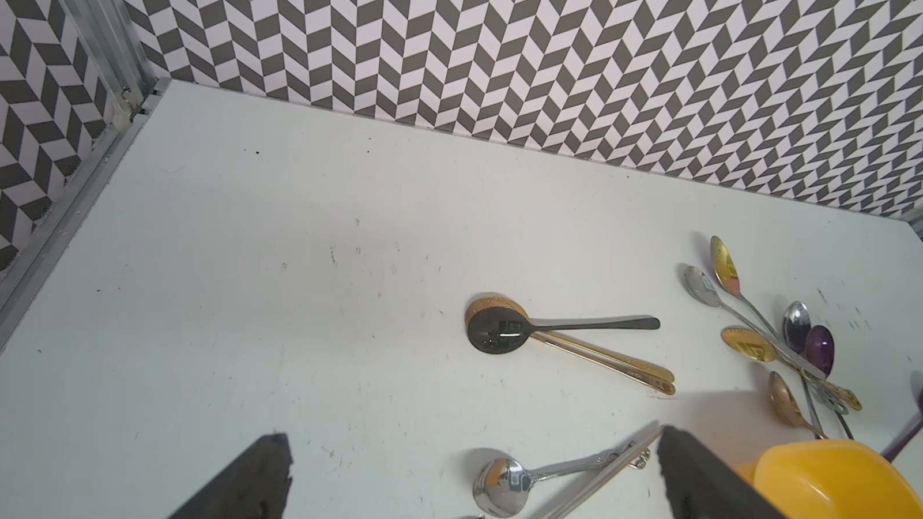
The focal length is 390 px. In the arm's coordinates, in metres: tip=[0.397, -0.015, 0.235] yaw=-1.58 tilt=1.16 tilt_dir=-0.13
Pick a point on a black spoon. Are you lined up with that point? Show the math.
Black spoon: pixel (500, 324)
Where the gripper would land if lowered vertically: (368, 507)
Error right in the image: about 0.102 m
Error up in the image: about 0.129 m
Image right, in the arm's axes = (cos(yaw), sin(yaw)) = (cos(-1.58), sin(-1.58)) = (-0.009, -1.000)
Image up, in the arm's axes = (-sin(yaw), cos(yaw)) = (1.000, -0.009)
Move = error right * image right + error up * image up = 0.102 * (-0.009, -1.000) + 0.129 * (1.000, -0.009) = (0.128, -0.103) m
Target = tip + move = (0.397, -0.015) + (0.128, -0.103) = (0.525, -0.118) m
Length of the move = sqrt(0.128^2 + (-0.103)^2) = 0.164 m
Lined up (within 0.02 m)? 0.164 >= 0.02, so no
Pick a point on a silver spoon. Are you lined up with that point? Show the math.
Silver spoon: pixel (504, 483)
Where the gripper would land if lowered vertically: (368, 507)
Error right in the image: about 0.095 m
Error up in the image: about 0.014 m
Image right, in the arm's axes = (cos(yaw), sin(yaw)) = (cos(-1.58), sin(-1.58)) = (-0.009, -1.000)
Image up, in the arm's axes = (-sin(yaw), cos(yaw)) = (1.000, -0.009)
Move = error right * image right + error up * image up = 0.095 * (-0.009, -1.000) + 0.014 * (1.000, -0.009) = (0.013, -0.095) m
Target = tip + move = (0.397, -0.015) + (0.013, -0.095) = (0.410, -0.110) m
Length of the move = sqrt(0.013^2 + (-0.095)^2) = 0.096 m
Lined up (within 0.02 m)? 0.096 >= 0.02, so no
